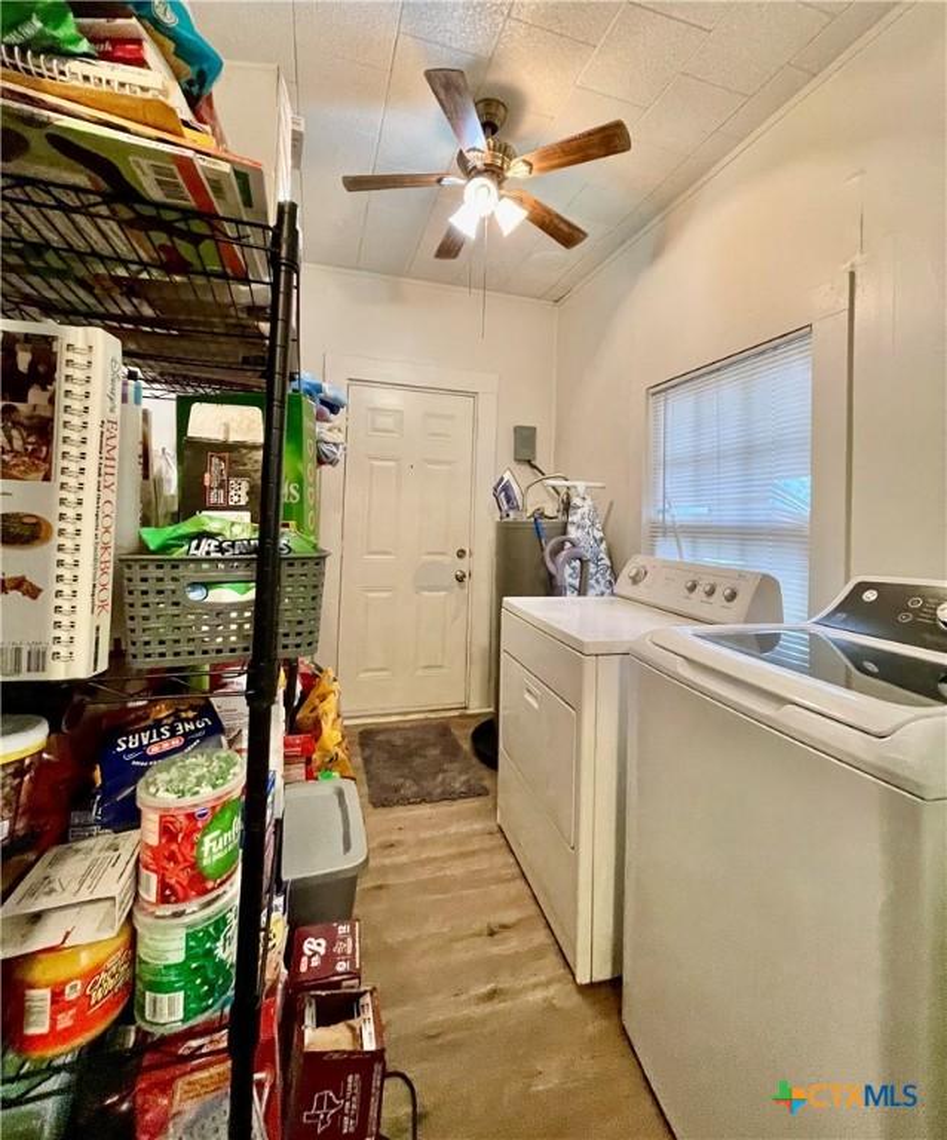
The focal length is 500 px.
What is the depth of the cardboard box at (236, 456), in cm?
76.5
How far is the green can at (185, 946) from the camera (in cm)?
55.0
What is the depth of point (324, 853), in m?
1.098
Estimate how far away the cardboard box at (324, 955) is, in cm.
102.9
